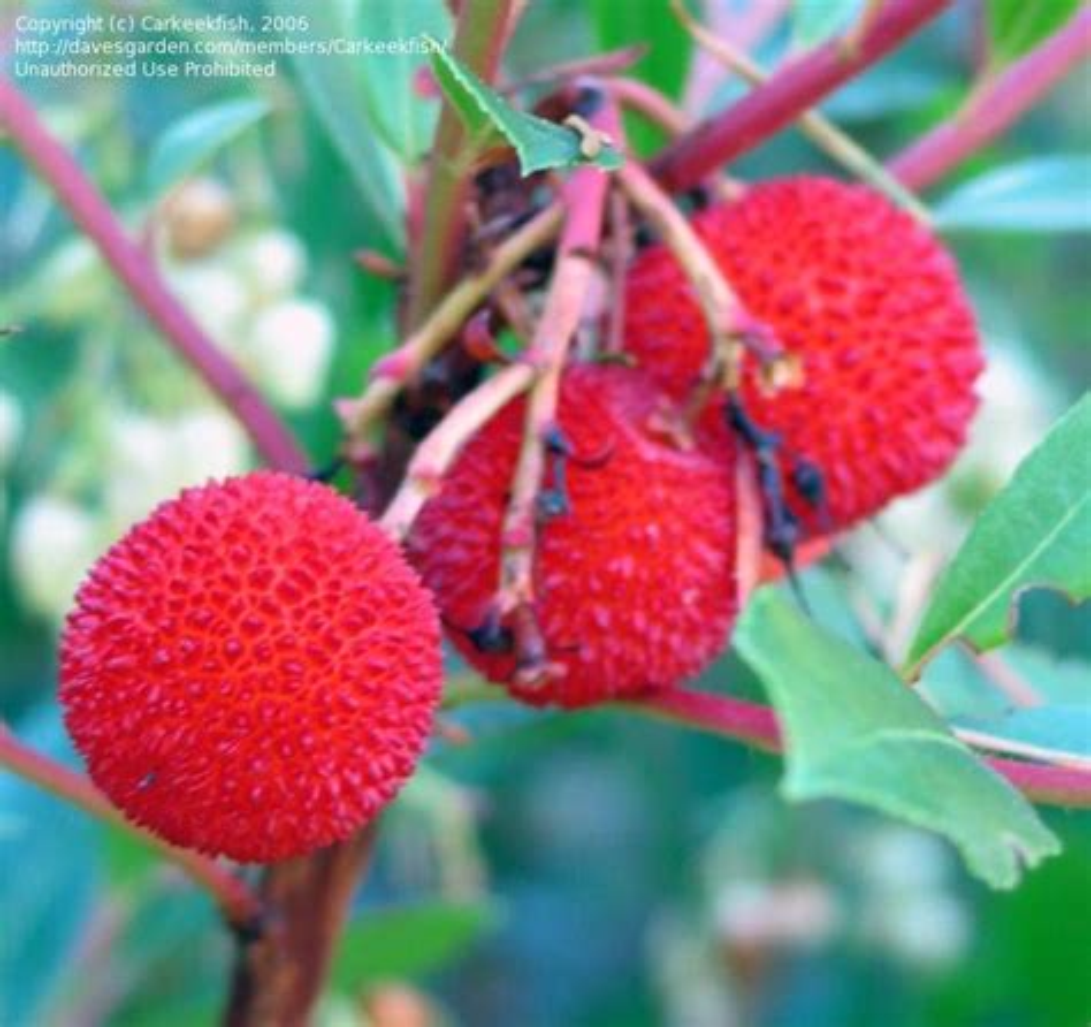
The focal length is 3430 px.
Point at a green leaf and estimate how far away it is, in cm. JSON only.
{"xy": [882, 744], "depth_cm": 17.3}
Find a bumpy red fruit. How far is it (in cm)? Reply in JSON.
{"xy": [249, 671], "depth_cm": 19.1}
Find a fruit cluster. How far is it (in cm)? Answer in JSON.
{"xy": [622, 537], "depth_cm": 21.0}
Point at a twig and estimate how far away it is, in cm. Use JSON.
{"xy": [553, 367], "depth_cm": 20.8}
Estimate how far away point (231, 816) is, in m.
0.191
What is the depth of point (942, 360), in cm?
22.5
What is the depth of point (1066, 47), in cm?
26.1
